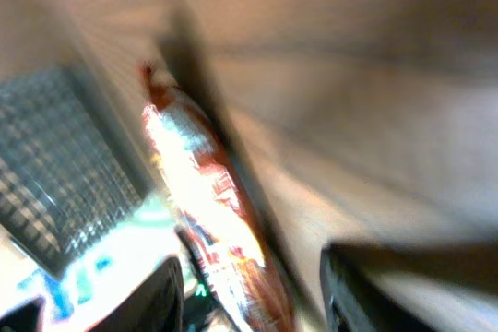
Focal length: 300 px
Operator: which way to nudge the arm for the bar near 198,188, left or right
Reply in plain English.
Robot: From what I can see, left.
Operator: How far in front of the end effector tip, along its axis, is the bar near 198,188? Reply in plain English.
Robot: Roughly 3.1 cm.
Operator: Find how much the bar near 198,188 is above or below the end effector axis, per the wrist camera. Reply in plain English.
Robot: A correction of 1.4 cm up.
